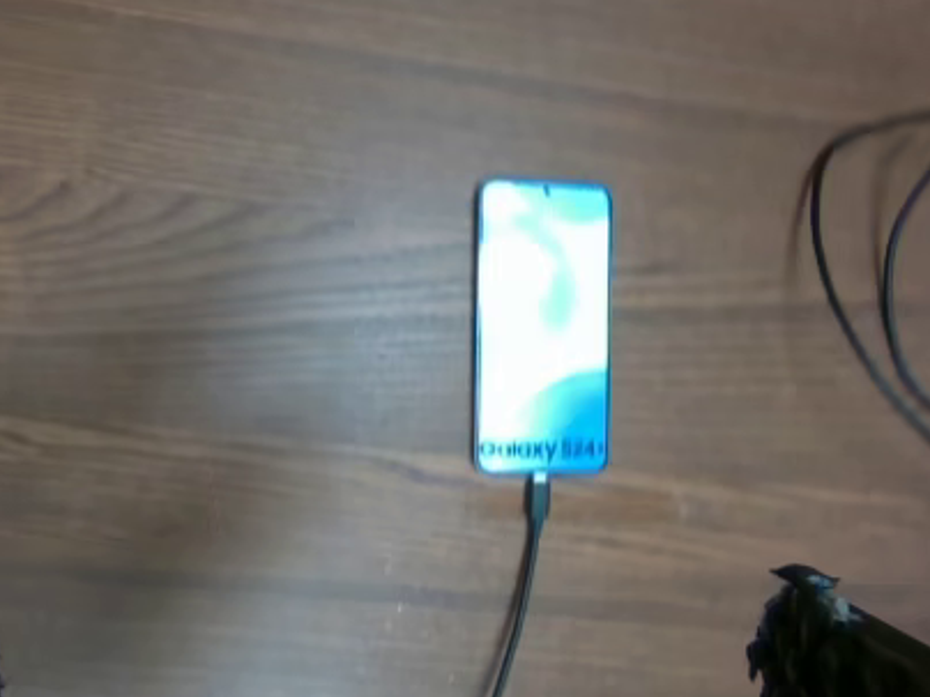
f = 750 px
**Question:** I need the width of the phone.
**Answer:** ~75mm

**Question:** What is the longest dimension of the phone?
**Answer:** ~157mm

